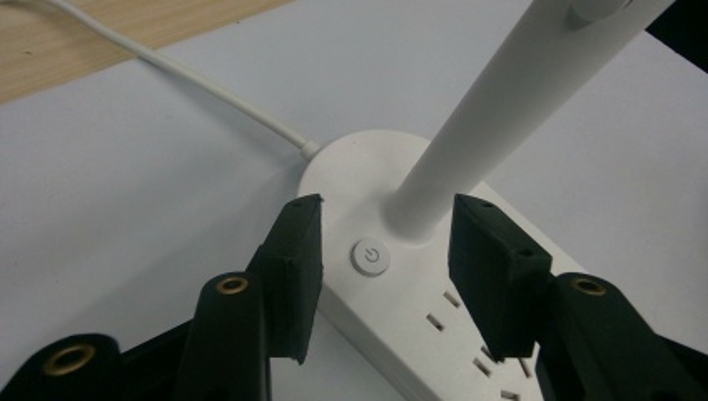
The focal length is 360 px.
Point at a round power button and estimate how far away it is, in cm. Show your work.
Pixel: (369, 253)
Edges: (357, 243), (383, 269)
Span in the image = √((383 − 357)² + (269 − 243)²) = 37 px
Actual span ≈ 1.5 cm
Distance from the camera = focal length × actual span / span in the image = 360 × 1.5 / 37 = 14.6 cm
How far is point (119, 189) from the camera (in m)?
0.167
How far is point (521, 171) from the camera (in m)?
0.245
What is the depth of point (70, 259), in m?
0.148
